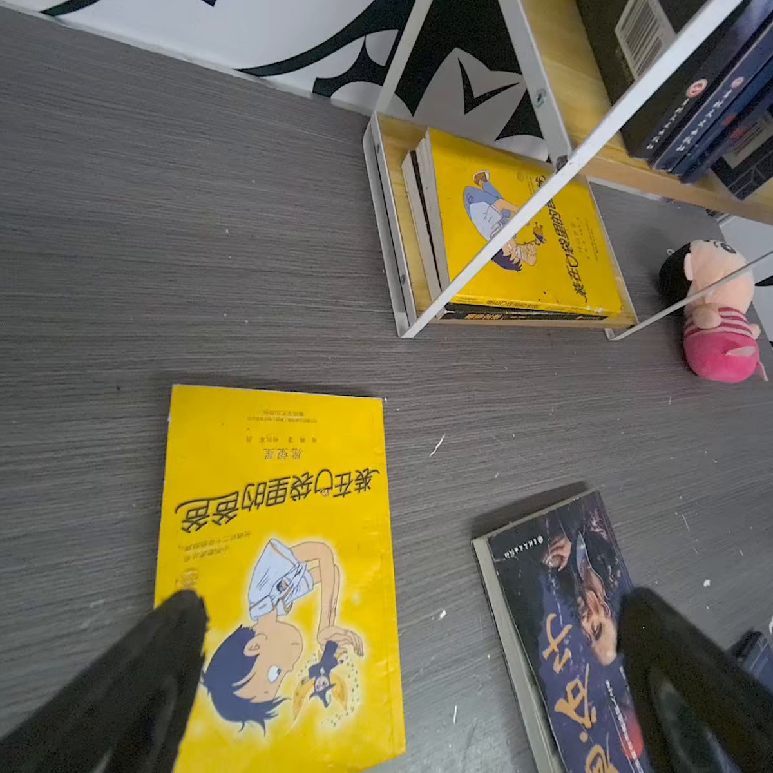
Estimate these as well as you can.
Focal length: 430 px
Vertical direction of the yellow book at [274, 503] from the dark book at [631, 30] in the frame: down
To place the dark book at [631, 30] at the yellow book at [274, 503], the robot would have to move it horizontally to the left in the image.
